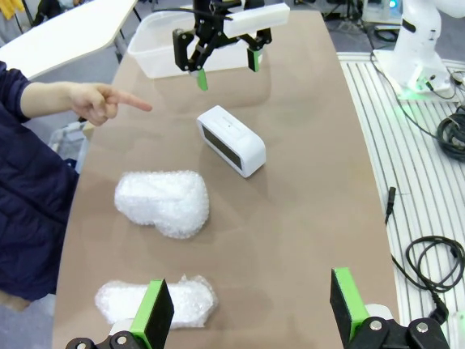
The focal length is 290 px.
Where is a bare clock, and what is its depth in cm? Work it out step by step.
Location: (230, 140)
Opposite edges: (203, 112), (261, 166)
Span in the image = √((261 − 203)² + (166 − 112)²) = 79 px
Real span ≈ 14.2 cm
Depth = focal length × real span ÷ span in the image = 290 × 14.2 ÷ 79 = 52.1 cm
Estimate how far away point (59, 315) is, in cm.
43.6
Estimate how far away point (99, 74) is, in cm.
220.5
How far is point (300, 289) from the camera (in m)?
0.427
